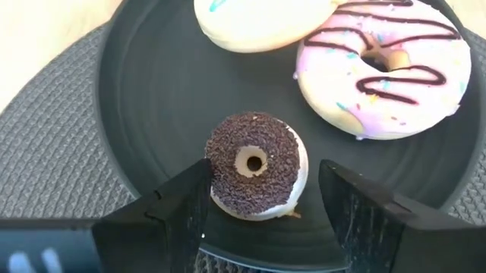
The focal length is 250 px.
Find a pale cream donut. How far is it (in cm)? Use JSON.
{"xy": [263, 18], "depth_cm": 11.4}
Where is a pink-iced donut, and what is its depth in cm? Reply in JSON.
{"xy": [383, 64], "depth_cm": 13.9}
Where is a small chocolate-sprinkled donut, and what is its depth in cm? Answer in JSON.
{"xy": [257, 174], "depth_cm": 10.4}
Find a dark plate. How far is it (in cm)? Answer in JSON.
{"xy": [144, 114], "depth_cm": 13.7}
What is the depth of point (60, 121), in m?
0.15
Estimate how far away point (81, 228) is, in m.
0.04
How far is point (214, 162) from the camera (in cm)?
10.7
